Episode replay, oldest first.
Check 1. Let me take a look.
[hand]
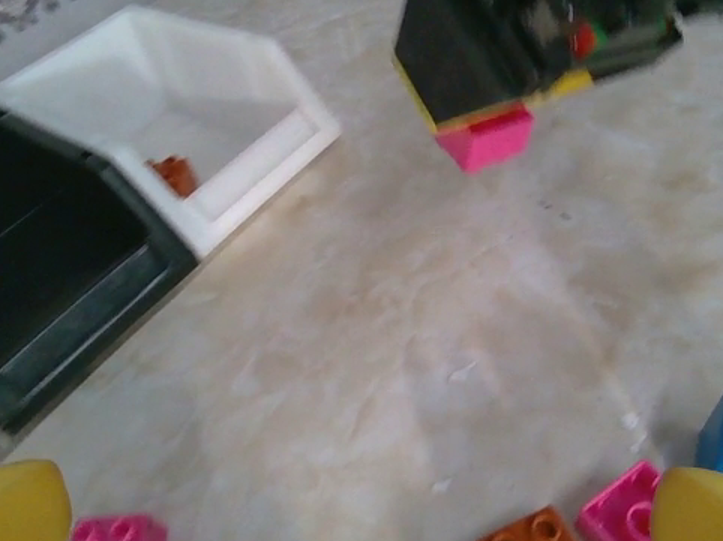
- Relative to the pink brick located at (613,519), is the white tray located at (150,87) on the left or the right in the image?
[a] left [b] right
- a
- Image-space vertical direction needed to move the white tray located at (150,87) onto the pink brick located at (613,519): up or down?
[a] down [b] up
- a
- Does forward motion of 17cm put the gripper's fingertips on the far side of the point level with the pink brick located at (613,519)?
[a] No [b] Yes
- b
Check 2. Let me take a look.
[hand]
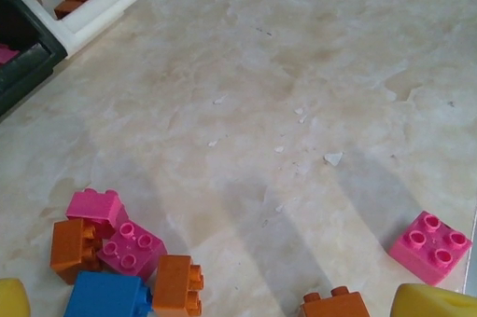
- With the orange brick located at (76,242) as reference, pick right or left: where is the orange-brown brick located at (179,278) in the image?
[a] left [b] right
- b
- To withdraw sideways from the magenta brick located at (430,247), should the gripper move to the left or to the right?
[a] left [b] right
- a
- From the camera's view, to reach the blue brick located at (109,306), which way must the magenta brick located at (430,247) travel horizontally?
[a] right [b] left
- b
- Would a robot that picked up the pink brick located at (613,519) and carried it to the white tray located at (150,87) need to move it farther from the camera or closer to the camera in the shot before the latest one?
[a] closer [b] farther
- b
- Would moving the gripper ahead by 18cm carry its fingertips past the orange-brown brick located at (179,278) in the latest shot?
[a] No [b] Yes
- b
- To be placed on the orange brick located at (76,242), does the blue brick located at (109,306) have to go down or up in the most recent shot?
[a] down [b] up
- b
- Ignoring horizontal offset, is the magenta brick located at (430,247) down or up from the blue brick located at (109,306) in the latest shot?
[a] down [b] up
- b
